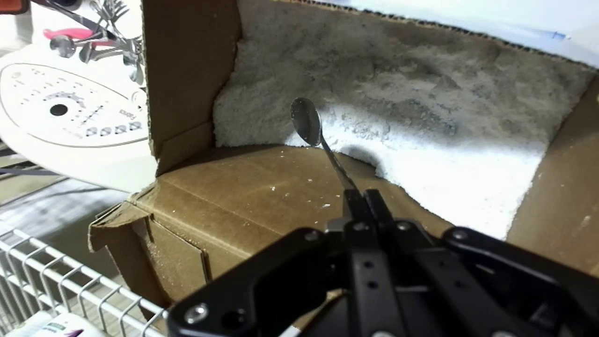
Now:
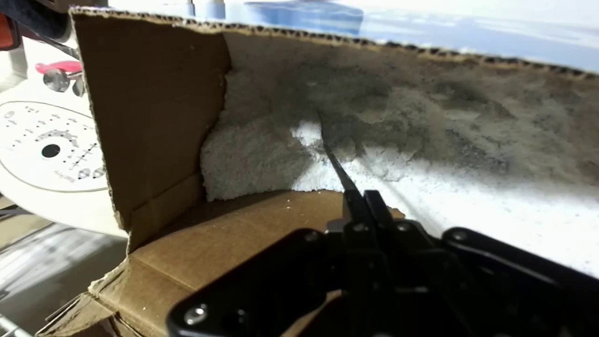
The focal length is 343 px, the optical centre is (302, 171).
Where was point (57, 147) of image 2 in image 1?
[64, 107]
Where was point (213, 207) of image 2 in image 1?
[220, 152]
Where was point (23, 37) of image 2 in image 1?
[32, 3]
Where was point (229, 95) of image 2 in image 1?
[238, 60]
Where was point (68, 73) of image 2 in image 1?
[75, 40]
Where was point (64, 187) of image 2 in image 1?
[73, 143]
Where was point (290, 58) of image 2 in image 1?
[290, 33]
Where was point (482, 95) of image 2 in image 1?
[437, 70]
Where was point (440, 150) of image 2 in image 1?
[405, 114]
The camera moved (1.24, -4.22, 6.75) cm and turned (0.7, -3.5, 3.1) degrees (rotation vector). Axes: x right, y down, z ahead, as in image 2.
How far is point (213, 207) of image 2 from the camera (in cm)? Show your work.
Same point in image 1: (220, 152)
Lens distortion: small
With the camera's turn undone = (220, 152) rotated by (-0.7, 3.5, -3.1) degrees = (241, 160)
Shift in y = 160 - 207 = -47 px
Pixels from centre = 160 - 171 = -11 px
Depth = (focal length × move down - pixels from centre × move ahead) / shift = (343 × (-4.22) - (-11) × 6.75) / (-47) = (-1447.46 - (-74.25)) / (-47) = -1373.21 / (-47) = 29.2 cm
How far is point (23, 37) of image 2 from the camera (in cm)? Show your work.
Same point in image 1: (32, 3)
Lens distortion: small
With the camera's turn undone = (32, 3) rotated by (-0.7, 3.5, -3.1) degrees = (58, 29)
Shift in x = 58 - 23 = 35 px
Pixels from centre = 58 - 302 = -244 px
Depth = (focal length × move right - pixels from centre × move ahead) / shift = (343 × 1.24 - (-244) × 6.75) / 35 = (425.32 - (-1647)) / 35 = 2072.32 / 35 = 59.2 cm
